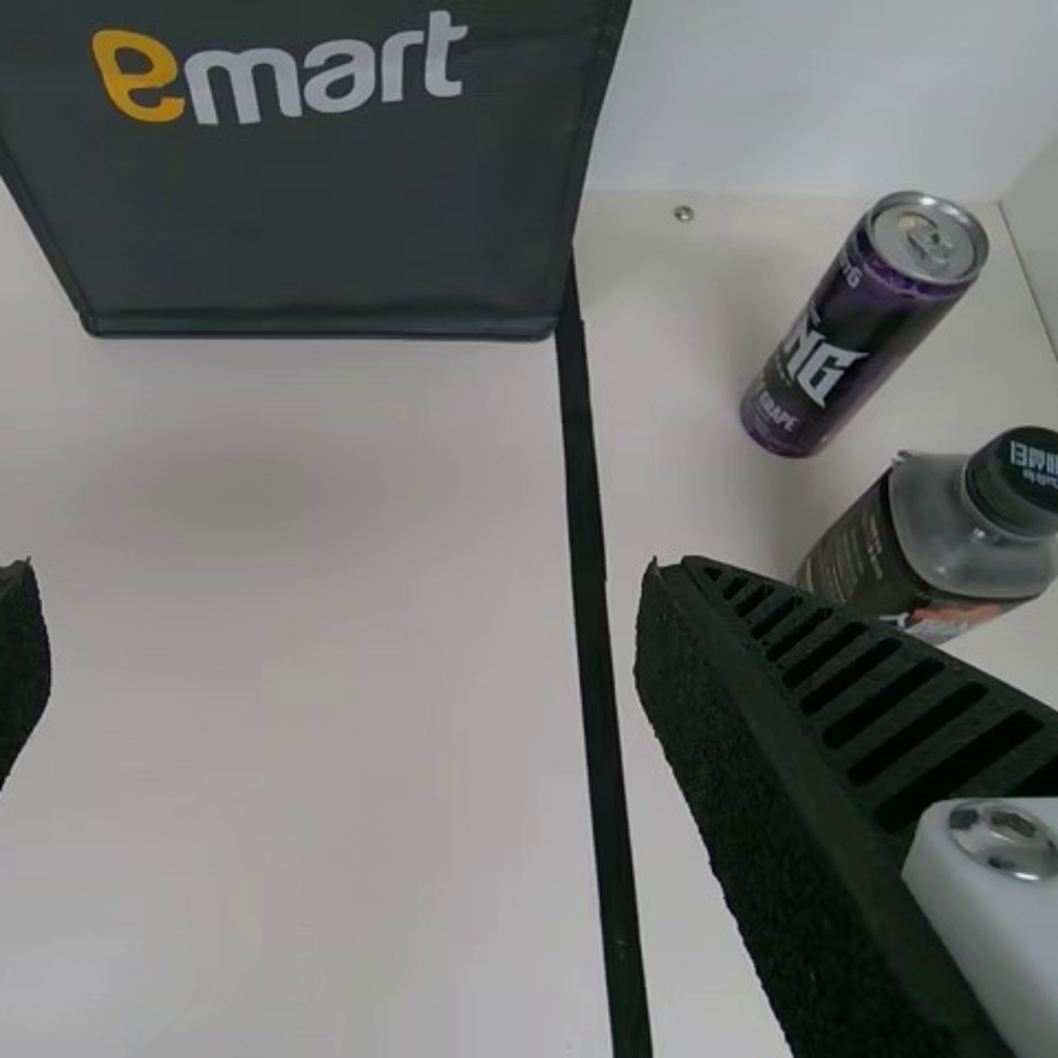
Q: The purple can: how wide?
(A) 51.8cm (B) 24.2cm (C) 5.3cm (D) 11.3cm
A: C
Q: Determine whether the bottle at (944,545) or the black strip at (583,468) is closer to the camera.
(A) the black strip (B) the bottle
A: B
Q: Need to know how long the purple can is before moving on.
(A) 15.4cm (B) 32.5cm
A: A
